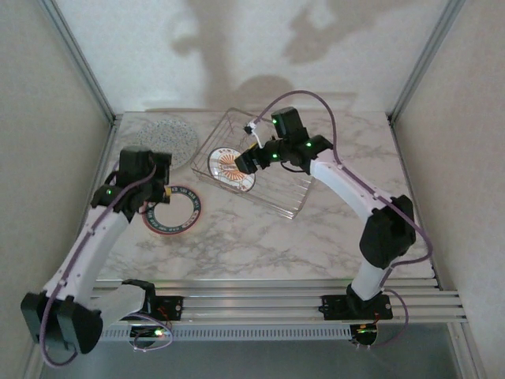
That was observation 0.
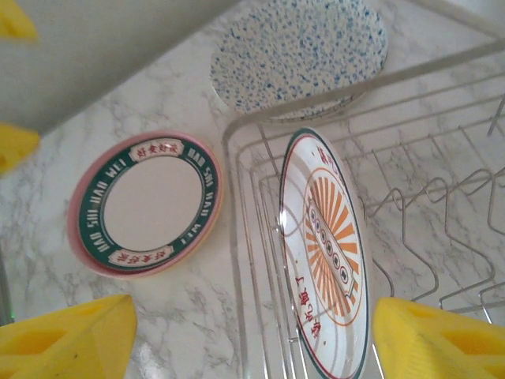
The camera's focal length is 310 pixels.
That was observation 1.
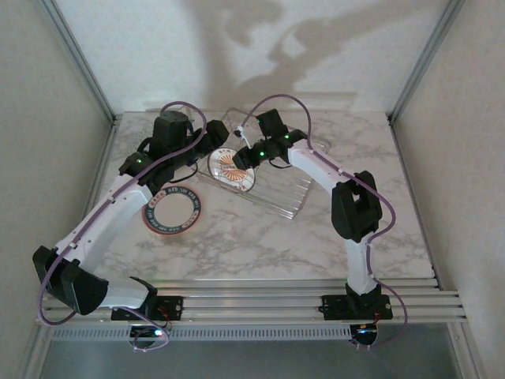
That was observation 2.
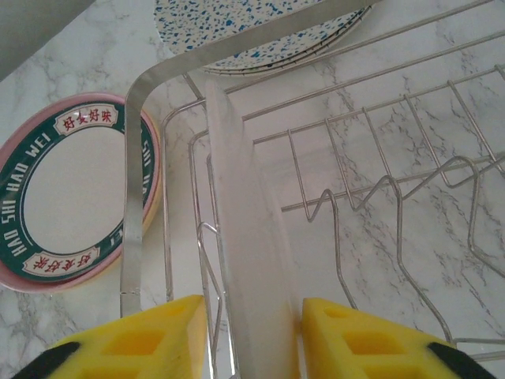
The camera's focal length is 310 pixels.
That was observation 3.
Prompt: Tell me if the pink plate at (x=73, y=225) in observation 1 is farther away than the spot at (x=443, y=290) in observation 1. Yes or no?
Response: yes

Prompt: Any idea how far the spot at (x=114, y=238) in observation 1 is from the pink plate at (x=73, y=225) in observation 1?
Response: approx. 5.6 cm

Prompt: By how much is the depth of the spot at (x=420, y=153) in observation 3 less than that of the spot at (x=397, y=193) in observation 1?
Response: 10.0 cm

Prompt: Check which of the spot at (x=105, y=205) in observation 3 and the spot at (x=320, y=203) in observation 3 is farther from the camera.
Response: the spot at (x=105, y=205) in observation 3

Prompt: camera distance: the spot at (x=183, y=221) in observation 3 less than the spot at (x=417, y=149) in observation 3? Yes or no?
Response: no

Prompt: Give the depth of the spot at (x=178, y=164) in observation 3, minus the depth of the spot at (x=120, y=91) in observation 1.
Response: -24.1 cm

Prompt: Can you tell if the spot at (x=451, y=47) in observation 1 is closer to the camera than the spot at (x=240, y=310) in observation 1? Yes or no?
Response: no

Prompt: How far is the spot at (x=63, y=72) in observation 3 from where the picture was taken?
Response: approx. 40.4 cm

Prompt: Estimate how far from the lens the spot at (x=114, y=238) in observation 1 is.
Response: approx. 37.1 cm

